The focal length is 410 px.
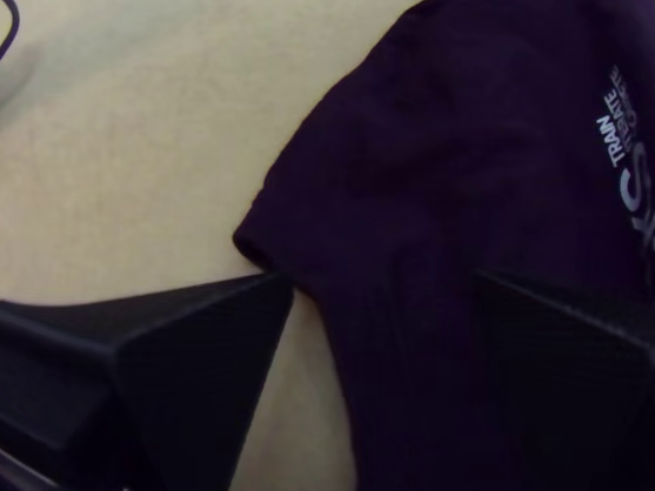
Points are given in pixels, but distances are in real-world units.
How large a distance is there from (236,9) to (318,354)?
0.672 feet

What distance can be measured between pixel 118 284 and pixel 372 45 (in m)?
0.171

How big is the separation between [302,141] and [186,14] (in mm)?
149

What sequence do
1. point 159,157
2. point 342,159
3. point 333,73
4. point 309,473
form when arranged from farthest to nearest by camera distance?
point 333,73 > point 159,157 > point 342,159 > point 309,473

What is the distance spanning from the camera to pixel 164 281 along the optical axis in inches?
5.49

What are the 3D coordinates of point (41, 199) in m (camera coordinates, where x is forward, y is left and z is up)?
(0.154, 0.135, 0.014)

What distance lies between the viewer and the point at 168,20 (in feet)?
0.692

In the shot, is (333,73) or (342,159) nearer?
(342,159)

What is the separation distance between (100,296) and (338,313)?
9.1 cm

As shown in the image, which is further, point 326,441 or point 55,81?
point 55,81

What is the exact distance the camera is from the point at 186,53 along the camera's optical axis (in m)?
0.195

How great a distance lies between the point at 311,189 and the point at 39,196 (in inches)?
5.25

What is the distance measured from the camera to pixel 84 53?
7.88 inches

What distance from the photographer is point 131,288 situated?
5.43 inches

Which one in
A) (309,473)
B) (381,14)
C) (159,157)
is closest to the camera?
(309,473)

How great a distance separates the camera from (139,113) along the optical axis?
0.176 m

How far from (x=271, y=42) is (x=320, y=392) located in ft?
0.573

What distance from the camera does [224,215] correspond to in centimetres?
15.1

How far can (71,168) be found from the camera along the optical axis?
0.162 meters

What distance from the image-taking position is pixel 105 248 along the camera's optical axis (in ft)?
0.475

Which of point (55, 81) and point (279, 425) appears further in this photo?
point (55, 81)

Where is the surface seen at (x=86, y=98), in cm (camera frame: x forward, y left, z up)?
(18.2, 13.5, 7.2)

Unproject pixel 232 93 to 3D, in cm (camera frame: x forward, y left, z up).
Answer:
(18.0, 4.7, 7.1)
